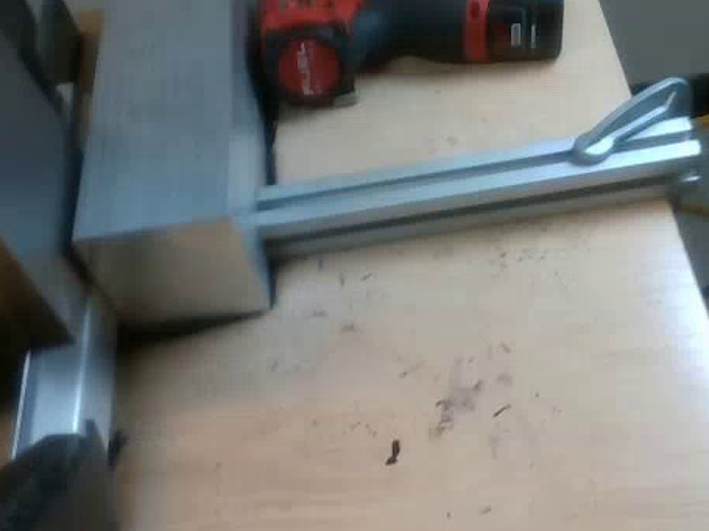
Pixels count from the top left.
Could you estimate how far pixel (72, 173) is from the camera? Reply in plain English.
Maybe 0.497 meters.
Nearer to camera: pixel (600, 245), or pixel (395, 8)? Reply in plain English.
Pixel (600, 245), I think.
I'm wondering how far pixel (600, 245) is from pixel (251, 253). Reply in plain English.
It's about 0.184 meters.
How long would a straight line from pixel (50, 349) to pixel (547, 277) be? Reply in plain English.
Around 0.249 meters, point to point.
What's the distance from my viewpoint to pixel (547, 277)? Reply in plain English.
Close to 0.495 meters.
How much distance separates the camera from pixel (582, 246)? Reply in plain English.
Looks like 0.503 meters.
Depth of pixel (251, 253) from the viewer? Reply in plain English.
It's roughly 0.491 meters from the lens.
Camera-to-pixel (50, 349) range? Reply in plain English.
0.455 meters or so.
